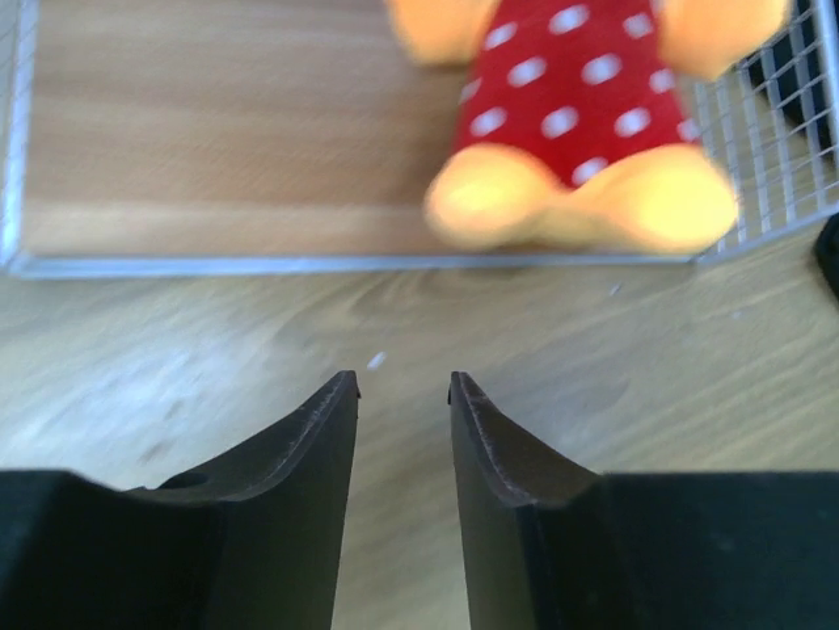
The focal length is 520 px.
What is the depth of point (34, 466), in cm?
19.1
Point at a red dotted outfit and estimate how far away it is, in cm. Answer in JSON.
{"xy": [569, 85], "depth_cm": 16.6}
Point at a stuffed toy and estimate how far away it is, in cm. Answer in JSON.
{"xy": [578, 154], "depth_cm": 16.9}
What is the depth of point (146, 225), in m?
0.201
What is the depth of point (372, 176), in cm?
21.8
